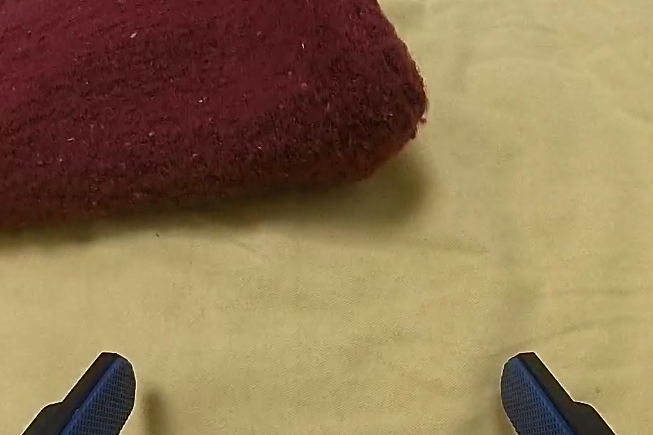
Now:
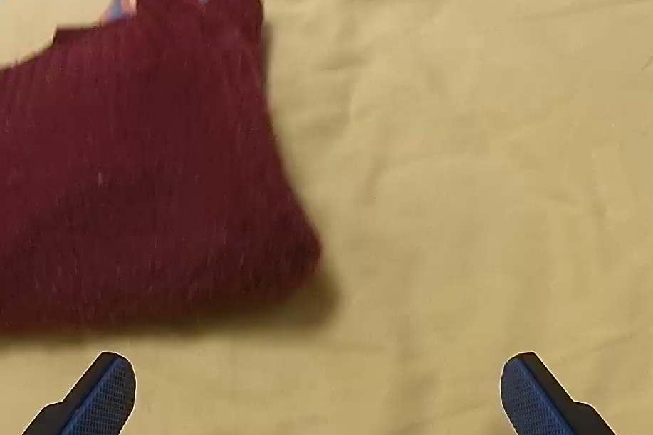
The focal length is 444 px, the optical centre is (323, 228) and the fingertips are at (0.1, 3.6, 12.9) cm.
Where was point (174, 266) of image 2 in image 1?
[230, 124]
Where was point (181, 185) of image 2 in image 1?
[238, 42]
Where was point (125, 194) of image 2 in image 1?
[166, 50]
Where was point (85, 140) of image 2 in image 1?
[115, 3]
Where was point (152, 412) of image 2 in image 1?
[180, 324]
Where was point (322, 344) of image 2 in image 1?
[409, 240]
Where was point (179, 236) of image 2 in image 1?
[234, 97]
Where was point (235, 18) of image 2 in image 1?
out of view
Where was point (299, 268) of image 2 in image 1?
[403, 119]
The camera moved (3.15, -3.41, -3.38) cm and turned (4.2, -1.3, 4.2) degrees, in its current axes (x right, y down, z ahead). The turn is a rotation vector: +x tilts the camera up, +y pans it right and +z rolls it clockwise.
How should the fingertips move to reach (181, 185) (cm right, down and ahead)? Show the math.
Same point in image 1: (238, 42)
Lens distortion: too large to triangulate
Depth ≈ 19.4 cm
Right of the camera ≈ -6.5 cm
Down from the camera ≈ -1.9 cm
From the fingertips = (right, down, depth) − fingertips = (-6.5, -1.9, 19.4) − (0.1, 3.6, 12.9) = (-6.6, -5.5, 6.5) cm
Between the fingers? no
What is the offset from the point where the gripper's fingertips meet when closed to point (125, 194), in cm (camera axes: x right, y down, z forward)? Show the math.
Same point in image 1: (166, 50)
Lens distortion: too large to triangulate
Depth ≈ 19.6 cm
Right of the camera ≈ -9.4 cm
Down from the camera ≈ -1.6 cm
From the fingertips = (right, down, depth) − fingertips = (-9.4, -1.6, 19.6) − (0.1, 3.6, 12.9) = (-9.5, -5.2, 6.7) cm
Between the fingers? no
